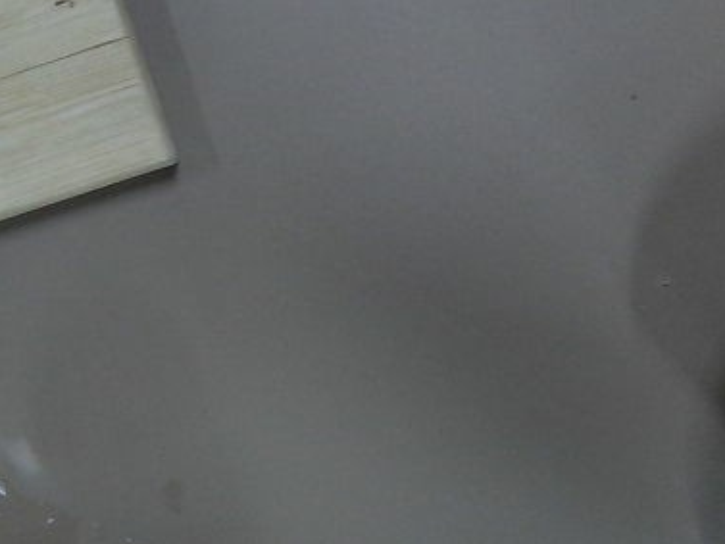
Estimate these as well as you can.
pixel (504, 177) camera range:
17 inches
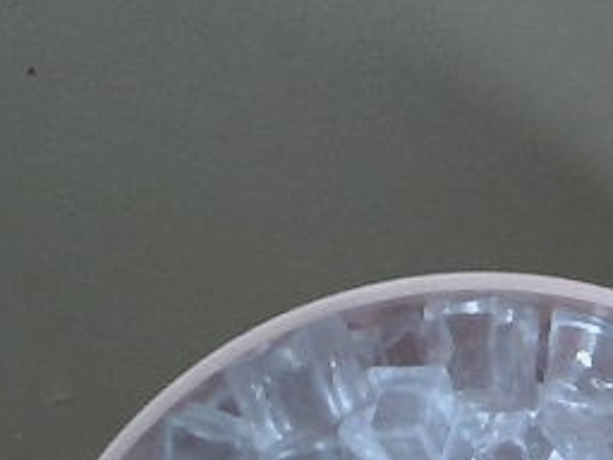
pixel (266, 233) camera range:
13 inches
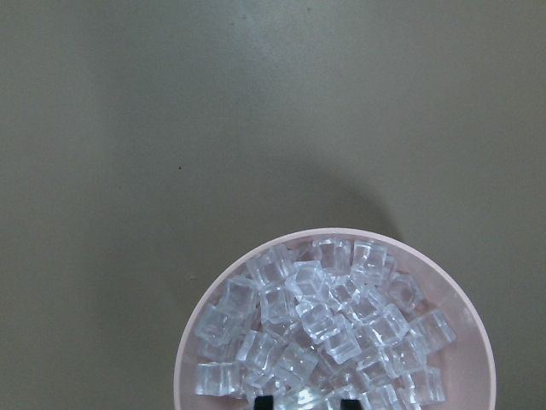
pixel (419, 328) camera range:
11 inches
